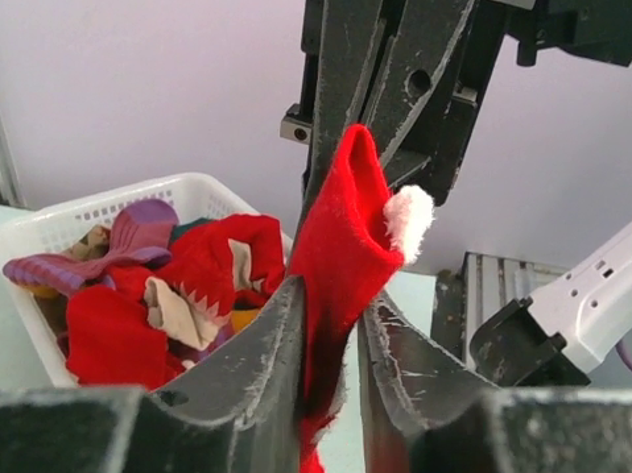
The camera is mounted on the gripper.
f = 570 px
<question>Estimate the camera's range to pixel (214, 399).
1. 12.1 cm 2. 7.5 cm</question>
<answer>2.</answer>
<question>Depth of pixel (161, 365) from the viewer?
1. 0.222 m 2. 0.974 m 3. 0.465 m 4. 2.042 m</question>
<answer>3.</answer>
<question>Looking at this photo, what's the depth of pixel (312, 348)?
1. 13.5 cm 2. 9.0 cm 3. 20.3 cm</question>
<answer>1.</answer>
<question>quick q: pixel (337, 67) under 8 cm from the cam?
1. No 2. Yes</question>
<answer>1.</answer>
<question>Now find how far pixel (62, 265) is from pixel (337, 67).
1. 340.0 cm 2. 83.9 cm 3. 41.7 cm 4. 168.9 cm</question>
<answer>3.</answer>
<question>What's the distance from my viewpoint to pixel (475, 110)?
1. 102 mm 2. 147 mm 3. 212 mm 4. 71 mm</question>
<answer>3.</answer>
